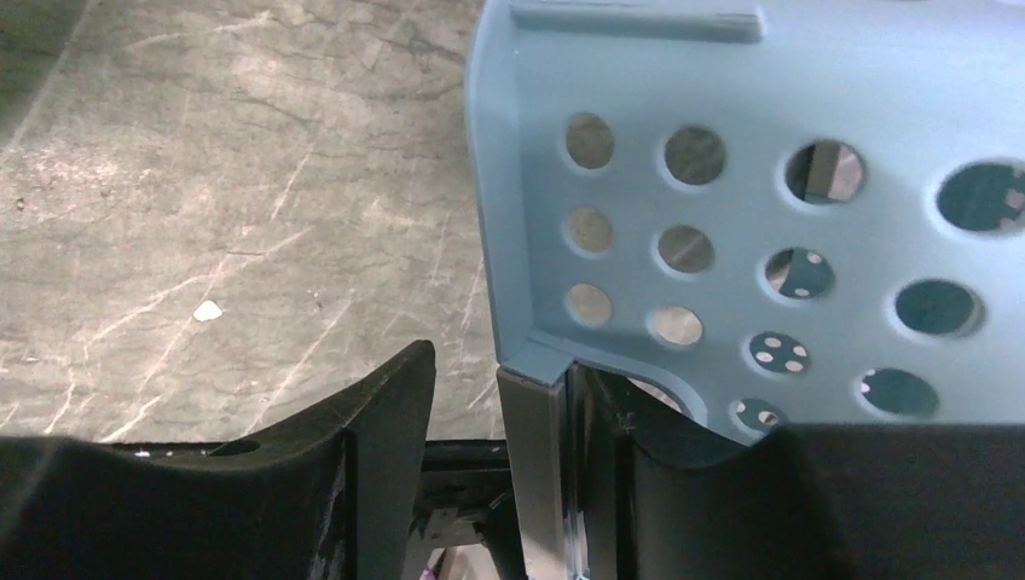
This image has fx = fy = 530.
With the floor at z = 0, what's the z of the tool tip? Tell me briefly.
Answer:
To bring its tips level with the floor, the hand must descend 11.0 cm.
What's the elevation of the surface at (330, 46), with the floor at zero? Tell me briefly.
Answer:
The surface at (330, 46) is 0.0 cm above the floor.
